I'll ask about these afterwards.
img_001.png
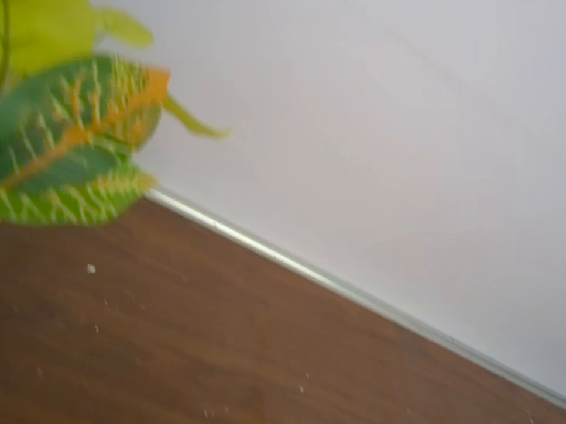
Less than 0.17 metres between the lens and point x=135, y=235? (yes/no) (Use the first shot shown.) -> no
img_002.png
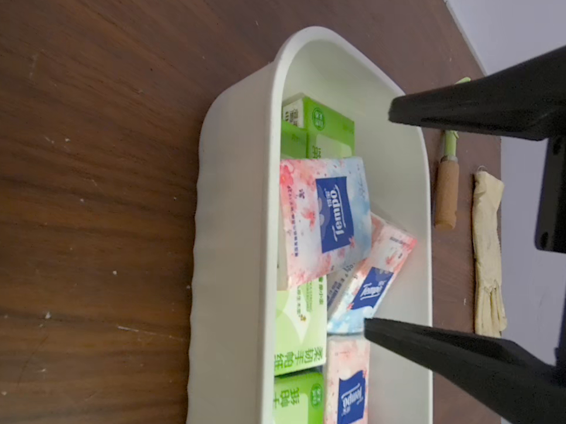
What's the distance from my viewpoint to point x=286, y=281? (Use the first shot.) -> Roughly 0.511 metres from the viewpoint.
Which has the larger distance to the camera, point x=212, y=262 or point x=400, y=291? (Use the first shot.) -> Point x=400, y=291 sits farther back.
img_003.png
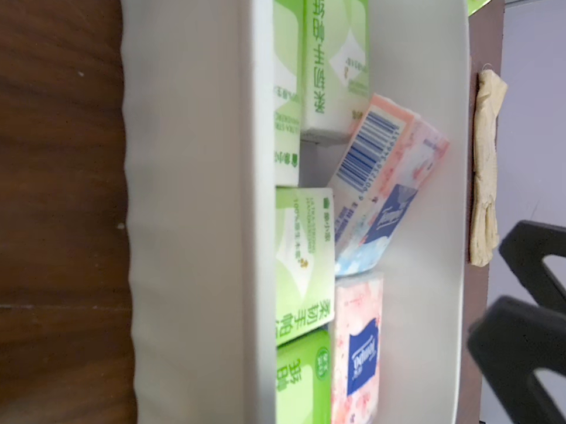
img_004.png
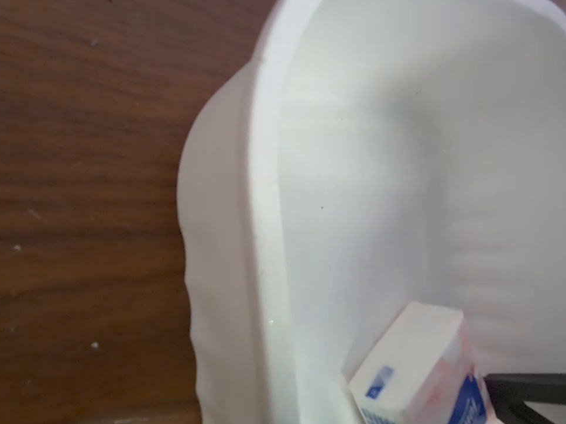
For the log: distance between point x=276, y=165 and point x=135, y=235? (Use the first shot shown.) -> Somewhere around 0.192 metres.
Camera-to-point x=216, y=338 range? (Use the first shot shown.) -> I'd estimate 0.389 metres.
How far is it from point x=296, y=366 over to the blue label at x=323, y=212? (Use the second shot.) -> roughly 0.078 metres
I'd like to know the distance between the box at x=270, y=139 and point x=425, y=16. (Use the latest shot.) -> Around 0.085 metres, point to point.
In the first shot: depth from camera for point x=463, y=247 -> Somewhere near 0.557 metres.
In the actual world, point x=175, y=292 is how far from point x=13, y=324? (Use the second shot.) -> About 0.069 metres.
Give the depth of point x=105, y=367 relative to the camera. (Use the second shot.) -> Roughly 0.163 metres.
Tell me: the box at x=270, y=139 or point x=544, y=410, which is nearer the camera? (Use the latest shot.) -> The box at x=270, y=139 is nearer.
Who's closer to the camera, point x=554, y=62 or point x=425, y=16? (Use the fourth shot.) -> Point x=425, y=16, I think.
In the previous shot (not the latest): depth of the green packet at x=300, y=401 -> 0.146 metres, roughly.
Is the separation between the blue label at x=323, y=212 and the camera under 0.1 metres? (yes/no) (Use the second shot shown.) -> no
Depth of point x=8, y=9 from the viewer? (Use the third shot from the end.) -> Roughly 0.142 metres.
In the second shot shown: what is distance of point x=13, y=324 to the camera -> Roughly 0.138 metres from the viewpoint.
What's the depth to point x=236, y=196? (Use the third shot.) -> 0.079 metres, roughly.
